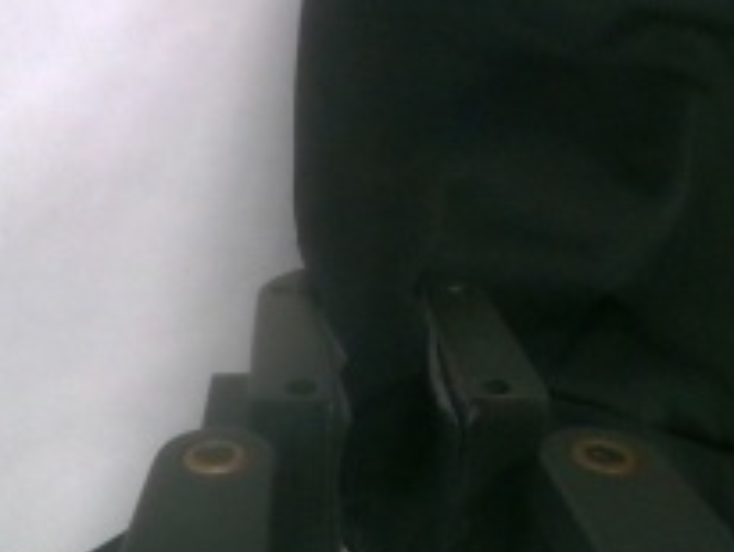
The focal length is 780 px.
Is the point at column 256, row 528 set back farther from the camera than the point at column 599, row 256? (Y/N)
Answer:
N
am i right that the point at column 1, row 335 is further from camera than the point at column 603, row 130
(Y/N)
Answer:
N
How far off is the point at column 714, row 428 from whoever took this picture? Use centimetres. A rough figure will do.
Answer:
18 centimeters
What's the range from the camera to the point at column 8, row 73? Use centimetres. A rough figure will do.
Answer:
13 centimeters
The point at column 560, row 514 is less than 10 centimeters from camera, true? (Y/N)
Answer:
Y
